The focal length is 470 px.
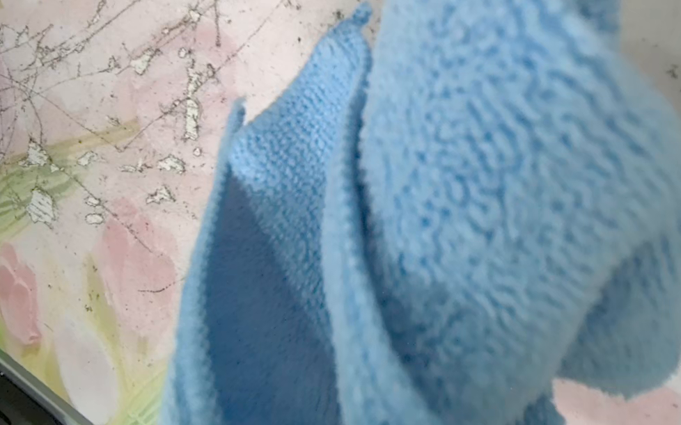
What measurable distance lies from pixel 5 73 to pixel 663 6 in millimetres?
325

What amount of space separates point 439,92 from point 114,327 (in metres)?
0.287

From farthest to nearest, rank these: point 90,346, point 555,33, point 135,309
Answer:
point 90,346 > point 135,309 > point 555,33

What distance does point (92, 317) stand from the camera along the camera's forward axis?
0.310 metres

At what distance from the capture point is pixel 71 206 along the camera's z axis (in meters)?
0.288

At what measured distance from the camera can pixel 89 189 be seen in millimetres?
274

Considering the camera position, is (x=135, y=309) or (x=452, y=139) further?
(x=135, y=309)

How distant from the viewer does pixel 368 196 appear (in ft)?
0.221

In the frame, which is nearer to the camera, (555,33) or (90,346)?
(555,33)

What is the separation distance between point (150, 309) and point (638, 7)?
262mm

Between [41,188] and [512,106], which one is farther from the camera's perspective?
[41,188]

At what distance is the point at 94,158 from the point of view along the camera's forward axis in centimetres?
26.4

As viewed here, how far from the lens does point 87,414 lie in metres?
0.347

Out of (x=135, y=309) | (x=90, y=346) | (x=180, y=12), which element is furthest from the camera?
(x=90, y=346)

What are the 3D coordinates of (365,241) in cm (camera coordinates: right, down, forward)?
(0.4, 0.3, 6.8)

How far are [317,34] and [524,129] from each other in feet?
0.429

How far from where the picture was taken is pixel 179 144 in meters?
0.227

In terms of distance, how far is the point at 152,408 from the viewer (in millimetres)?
305

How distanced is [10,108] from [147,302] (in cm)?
13.2

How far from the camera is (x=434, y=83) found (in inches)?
2.29

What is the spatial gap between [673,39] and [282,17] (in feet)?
0.432

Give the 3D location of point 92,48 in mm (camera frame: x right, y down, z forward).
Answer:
(-118, -76, 238)

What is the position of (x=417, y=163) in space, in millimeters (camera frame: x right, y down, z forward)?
(11, -6, 61)
